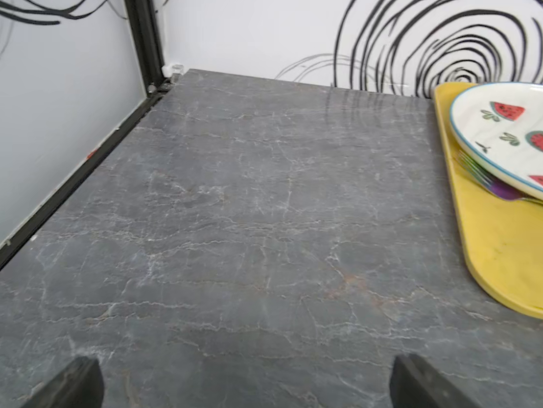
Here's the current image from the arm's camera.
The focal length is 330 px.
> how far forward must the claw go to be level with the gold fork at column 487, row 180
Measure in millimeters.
209 mm
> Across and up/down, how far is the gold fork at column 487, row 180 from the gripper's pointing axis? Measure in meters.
0.225 m right and 0.047 m down
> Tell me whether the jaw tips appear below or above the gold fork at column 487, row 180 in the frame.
below
